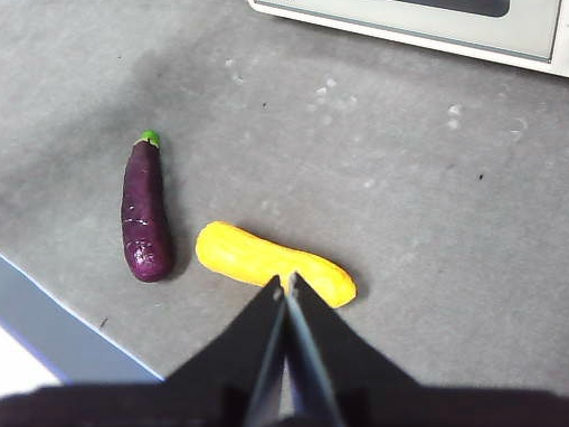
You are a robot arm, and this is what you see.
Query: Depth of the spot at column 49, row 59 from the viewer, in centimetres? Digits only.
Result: 64.0
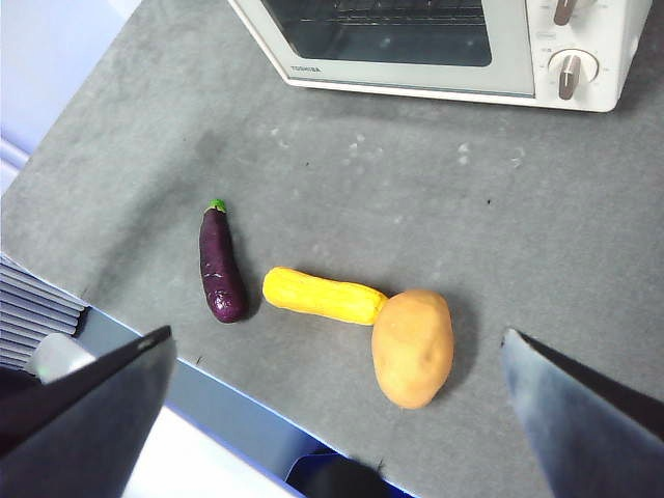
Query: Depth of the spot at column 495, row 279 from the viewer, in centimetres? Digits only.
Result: 40.5
